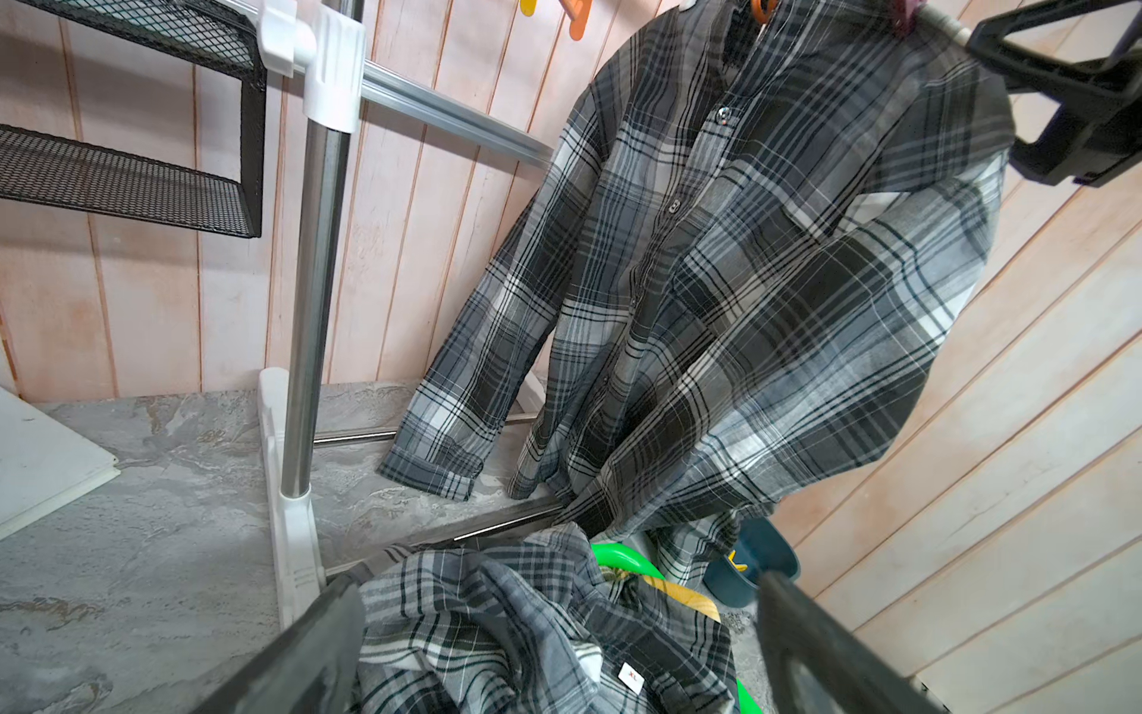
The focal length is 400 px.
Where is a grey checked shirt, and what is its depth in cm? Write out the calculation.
Pixel: (743, 251)
Edge pixels: (541, 186), (918, 395)
Apparent size = sqrt((918 - 541)^2 + (395 - 186)^2) = 431 px
Real size ≈ 37.5 cm
Depth = focal length * real size / apparent size = 400 * 37.5 / 431 = 34.8 cm
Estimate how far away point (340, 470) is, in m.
0.47
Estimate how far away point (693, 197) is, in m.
0.37
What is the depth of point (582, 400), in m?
0.47
